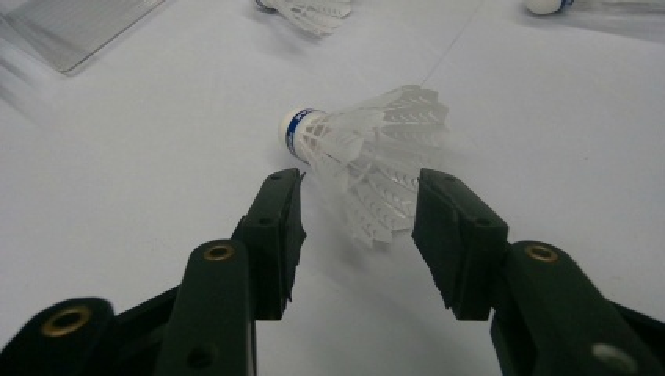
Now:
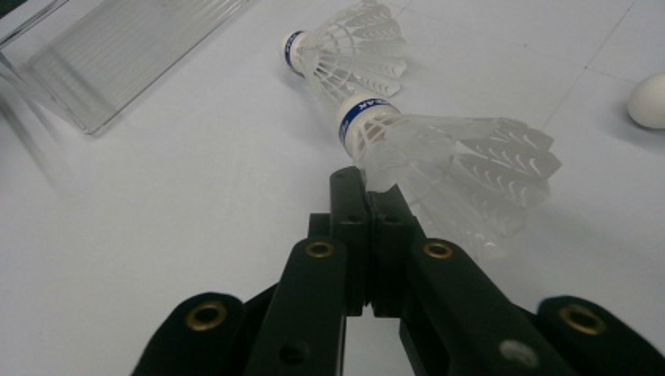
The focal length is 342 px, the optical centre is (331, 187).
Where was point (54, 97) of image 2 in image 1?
[22, 51]
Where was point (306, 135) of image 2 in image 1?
[275, 51]
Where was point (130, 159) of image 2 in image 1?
[109, 87]
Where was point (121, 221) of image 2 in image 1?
[104, 133]
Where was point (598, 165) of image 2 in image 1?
[509, 43]
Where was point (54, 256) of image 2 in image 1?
[34, 169]
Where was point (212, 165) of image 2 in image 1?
[190, 81]
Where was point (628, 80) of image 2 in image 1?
out of view
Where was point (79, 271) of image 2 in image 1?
[63, 176]
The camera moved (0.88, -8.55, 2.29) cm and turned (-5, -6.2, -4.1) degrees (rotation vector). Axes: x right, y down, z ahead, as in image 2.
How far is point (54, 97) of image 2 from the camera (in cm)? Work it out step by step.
Same point in image 1: (22, 51)
Lens distortion: small
Without the rotation = (22, 51) rotated by (5, 6.2, 4.1) degrees = (84, 9)
Disparity in y = 9 - 97 = -88 px
Pixels from centre = 9 - 187 = -178 px
Depth = (focal length * move down - pixels from centre * move ahead) / disparity = (342 * (-8.55) - (-178) * 2.29) / (-88) = (-2924.1 - (-407.62)) / (-88) = -2516.48 / (-88) = 28.6 cm
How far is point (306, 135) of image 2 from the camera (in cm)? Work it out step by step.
Same point in image 1: (275, 51)
Lens distortion: small
Without the rotation = (275, 51) rotated by (5, 6.2, 4.1) degrees = (322, 14)
Disparity in y = 14 - 135 = -121 px
Pixels from centre = 14 - 187 = -173 px
Depth = (focal length * move down - pixels from centre * move ahead) / disparity = (342 * (-8.55) - (-173) * 2.29) / (-121) = (-2924.1 - (-396.17)) / (-121) = -2527.93 / (-121) = 20.9 cm
